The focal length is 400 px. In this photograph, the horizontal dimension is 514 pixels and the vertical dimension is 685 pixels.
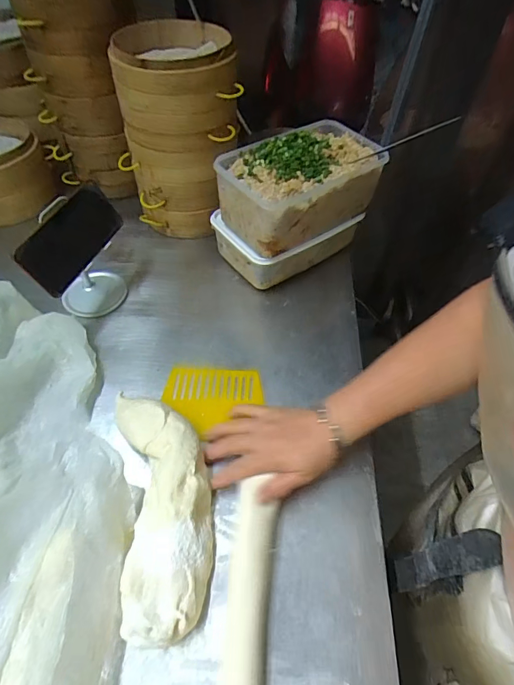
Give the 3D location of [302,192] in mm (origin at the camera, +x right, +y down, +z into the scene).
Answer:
(59, -198, 527)

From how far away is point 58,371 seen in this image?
0.520m

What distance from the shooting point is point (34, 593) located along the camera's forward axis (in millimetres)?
346

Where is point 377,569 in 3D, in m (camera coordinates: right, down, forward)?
(0.124, 0.234, 0.413)

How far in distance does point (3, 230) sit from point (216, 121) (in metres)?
0.438

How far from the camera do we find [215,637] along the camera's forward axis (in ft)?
1.225

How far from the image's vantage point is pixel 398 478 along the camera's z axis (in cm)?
120.6

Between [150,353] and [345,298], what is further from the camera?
[345,298]

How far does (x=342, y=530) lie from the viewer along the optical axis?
432mm

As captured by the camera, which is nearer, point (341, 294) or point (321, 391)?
point (321, 391)

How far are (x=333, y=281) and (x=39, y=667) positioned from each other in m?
0.583

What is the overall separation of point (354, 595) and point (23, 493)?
1.134 feet

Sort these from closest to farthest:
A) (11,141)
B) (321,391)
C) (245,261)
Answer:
1. (321,391)
2. (245,261)
3. (11,141)

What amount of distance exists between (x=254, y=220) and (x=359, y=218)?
21.4 centimetres

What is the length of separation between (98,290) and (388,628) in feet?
1.885

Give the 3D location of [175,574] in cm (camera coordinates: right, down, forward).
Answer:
(-7.4, 21.3, 36.6)

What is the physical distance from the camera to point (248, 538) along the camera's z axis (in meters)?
0.405

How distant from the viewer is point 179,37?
2.069ft

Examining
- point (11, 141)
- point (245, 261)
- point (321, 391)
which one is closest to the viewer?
point (321, 391)

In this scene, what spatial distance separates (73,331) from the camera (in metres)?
0.536

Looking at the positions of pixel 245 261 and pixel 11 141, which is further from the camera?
pixel 11 141

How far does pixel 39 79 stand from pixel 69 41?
8.2cm

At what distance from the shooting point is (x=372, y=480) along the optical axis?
46.8 centimetres
